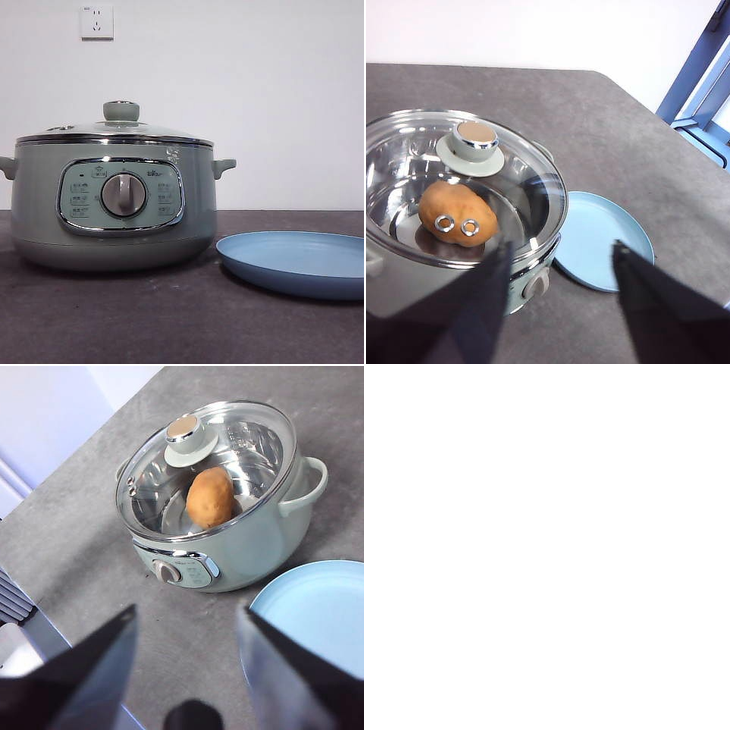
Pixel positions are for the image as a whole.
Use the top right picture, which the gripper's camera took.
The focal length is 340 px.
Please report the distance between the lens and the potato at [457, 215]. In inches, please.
15.2 inches
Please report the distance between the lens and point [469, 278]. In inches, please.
3.9 inches
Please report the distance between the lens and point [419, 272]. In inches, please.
11.5 inches
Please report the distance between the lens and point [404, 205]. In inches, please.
17.2 inches
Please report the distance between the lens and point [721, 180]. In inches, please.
35.5 inches
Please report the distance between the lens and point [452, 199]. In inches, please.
15.5 inches
